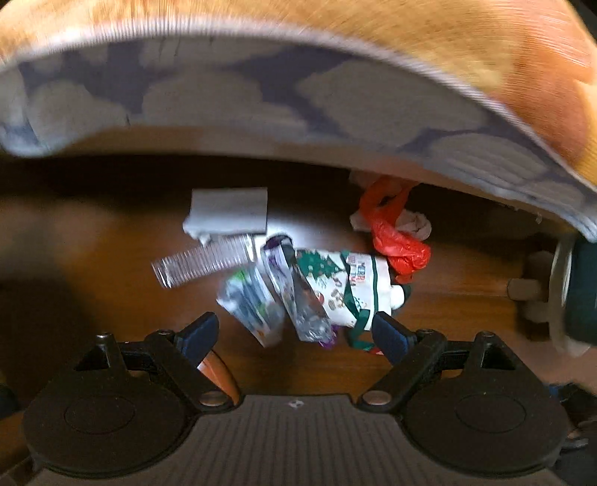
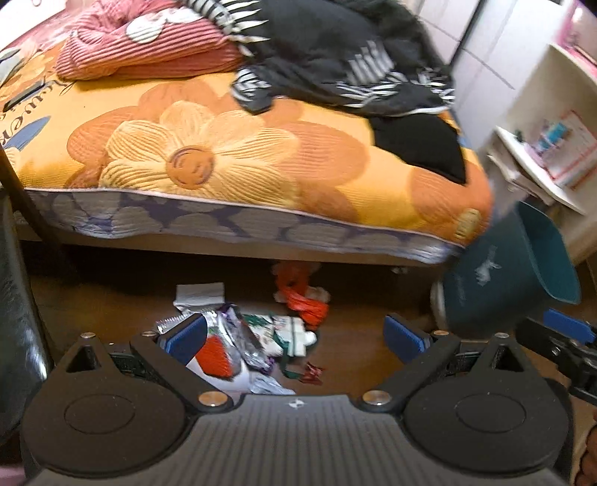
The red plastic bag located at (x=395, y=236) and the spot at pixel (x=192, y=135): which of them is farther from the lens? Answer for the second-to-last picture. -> The red plastic bag located at (x=395, y=236).
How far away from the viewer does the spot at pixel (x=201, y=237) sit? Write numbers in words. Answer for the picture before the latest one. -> Forty-two centimetres.
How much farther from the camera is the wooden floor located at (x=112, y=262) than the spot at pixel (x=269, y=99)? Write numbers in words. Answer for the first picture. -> Twenty-eight centimetres.
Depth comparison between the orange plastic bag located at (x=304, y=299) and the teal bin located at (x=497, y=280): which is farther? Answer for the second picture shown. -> The orange plastic bag.
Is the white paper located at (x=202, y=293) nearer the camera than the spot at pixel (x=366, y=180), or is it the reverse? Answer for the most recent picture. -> The spot at pixel (x=366, y=180).
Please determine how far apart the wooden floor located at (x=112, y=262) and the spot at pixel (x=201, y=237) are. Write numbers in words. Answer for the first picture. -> Nineteen centimetres.
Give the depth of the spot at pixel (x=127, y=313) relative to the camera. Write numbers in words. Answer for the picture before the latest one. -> Forty-three centimetres.
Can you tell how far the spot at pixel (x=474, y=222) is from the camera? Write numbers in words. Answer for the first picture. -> Forty-eight centimetres.
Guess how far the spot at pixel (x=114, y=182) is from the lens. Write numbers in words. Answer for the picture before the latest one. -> Forty-three centimetres.
